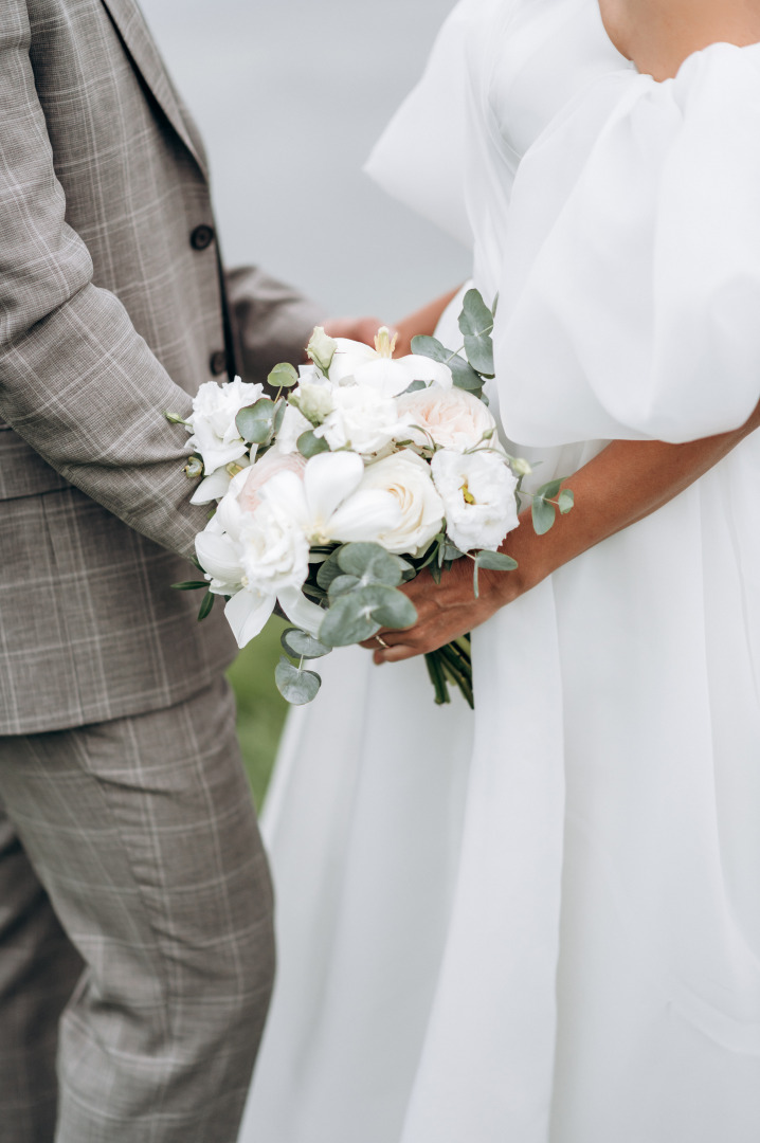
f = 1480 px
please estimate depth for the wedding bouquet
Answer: 107.3 centimetres.
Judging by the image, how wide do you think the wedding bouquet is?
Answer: 28.0 centimetres.
